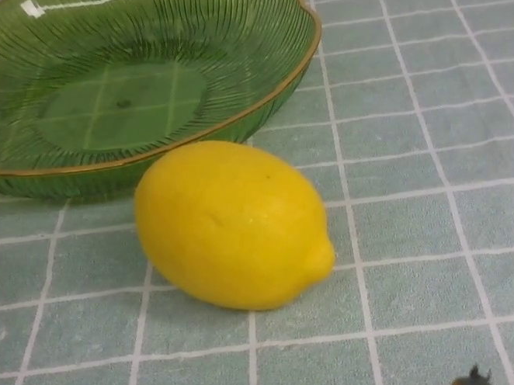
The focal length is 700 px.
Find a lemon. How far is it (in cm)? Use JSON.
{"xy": [230, 210], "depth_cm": 26.2}
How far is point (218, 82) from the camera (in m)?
0.449
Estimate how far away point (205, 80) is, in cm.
45.4
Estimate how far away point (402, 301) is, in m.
0.297
